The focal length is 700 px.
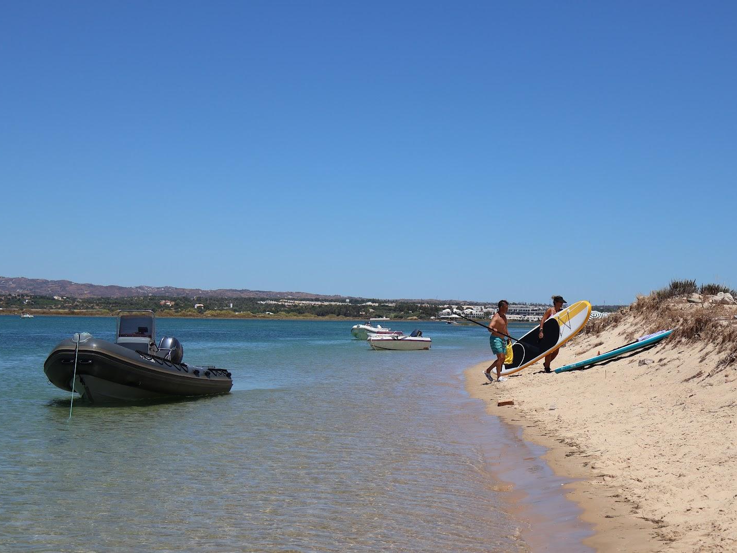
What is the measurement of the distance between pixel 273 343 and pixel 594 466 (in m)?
46.8

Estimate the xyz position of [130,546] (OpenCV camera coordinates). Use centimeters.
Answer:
(-207, 235, 611)

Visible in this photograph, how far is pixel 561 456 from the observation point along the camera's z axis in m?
9.15

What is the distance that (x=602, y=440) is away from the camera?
936 centimetres

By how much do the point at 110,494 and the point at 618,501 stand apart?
544cm

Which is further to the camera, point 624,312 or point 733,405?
point 624,312

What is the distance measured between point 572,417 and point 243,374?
1547 cm

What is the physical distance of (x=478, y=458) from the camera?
9.74 meters

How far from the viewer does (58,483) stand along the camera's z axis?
333 inches

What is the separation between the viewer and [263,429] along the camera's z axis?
41.1 feet

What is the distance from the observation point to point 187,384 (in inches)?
662

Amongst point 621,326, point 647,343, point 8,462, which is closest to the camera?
point 8,462

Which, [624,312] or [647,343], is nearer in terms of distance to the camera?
[647,343]

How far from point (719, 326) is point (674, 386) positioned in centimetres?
205

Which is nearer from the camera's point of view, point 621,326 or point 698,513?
point 698,513

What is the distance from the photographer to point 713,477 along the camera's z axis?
6455mm

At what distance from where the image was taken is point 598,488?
23.8 feet

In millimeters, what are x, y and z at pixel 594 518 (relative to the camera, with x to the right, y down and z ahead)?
(2033, 2173, 6316)

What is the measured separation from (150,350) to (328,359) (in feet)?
59.4

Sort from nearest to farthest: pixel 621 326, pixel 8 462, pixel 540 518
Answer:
pixel 540 518
pixel 8 462
pixel 621 326

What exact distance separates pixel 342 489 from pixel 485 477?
5.98 feet

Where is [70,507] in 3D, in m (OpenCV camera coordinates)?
(-3.14, 2.43, 7.40)

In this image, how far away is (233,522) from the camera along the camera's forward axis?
681 cm
